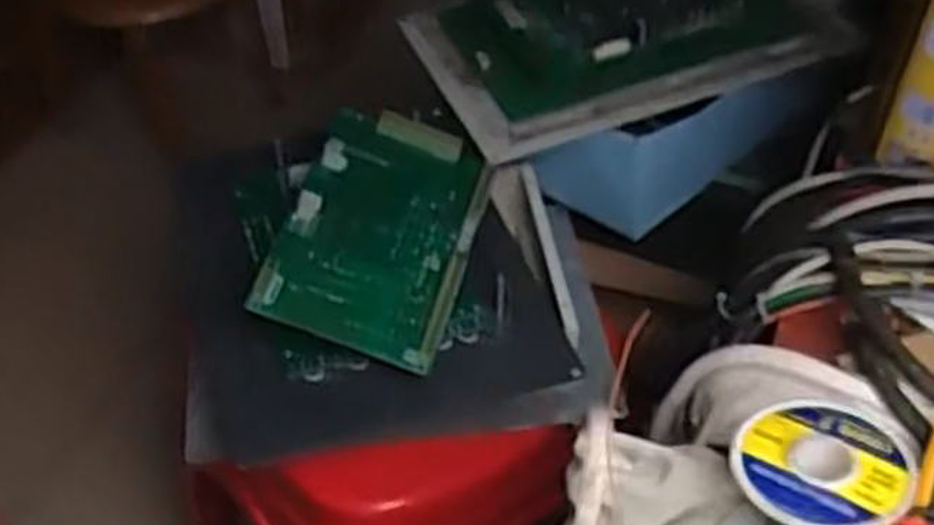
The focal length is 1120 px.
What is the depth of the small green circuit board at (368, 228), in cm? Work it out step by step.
Edge pixels: (421, 122), (335, 347)
Real span ≈ 15.9 cm
Apparent span = √((421 − 335)² + (347 − 122)²) = 241 px
Distance from the camera = focal length × real span ÷ apparent span = 1120 × 15.9 ÷ 241 = 73.9 cm
